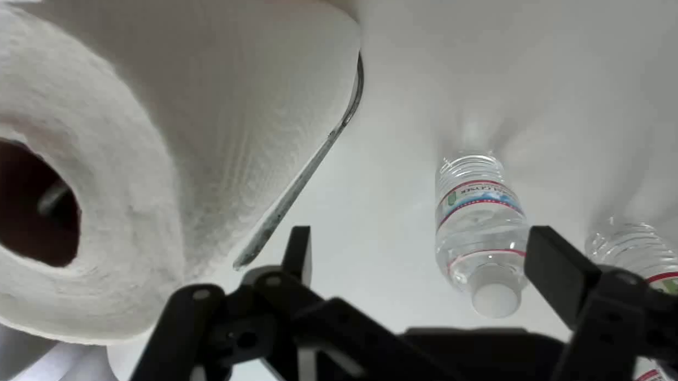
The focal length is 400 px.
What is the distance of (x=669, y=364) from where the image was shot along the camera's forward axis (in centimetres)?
11.2

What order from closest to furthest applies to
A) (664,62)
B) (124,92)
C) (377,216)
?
1. (124,92)
2. (664,62)
3. (377,216)

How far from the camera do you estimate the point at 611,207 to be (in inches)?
14.85

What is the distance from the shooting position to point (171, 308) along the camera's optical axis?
0.10m

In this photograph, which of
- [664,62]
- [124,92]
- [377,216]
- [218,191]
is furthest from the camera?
[377,216]

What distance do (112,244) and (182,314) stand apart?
0.163 feet

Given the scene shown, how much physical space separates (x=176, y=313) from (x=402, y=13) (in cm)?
32.4

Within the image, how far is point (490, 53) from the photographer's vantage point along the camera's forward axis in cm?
34.8

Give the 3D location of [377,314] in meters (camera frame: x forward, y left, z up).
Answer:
(0.487, -0.046, -0.151)

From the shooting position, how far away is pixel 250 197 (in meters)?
0.16

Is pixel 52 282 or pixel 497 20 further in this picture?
pixel 497 20

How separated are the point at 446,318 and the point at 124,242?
0.41 m

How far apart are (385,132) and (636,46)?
21.6cm

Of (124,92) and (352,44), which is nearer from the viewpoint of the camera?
(124,92)

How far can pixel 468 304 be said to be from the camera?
45.1 cm

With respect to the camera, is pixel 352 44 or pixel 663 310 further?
pixel 352 44

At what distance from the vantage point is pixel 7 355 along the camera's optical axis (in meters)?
0.71

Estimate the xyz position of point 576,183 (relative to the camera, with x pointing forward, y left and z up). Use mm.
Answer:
(376, -225, 6)

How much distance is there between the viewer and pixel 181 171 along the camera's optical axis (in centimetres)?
11.9

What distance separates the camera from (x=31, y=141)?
0.12 metres

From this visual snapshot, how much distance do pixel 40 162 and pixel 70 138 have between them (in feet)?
0.13

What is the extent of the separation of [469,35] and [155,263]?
1.035ft

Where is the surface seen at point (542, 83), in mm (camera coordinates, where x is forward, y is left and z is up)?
(349, -178, 93)
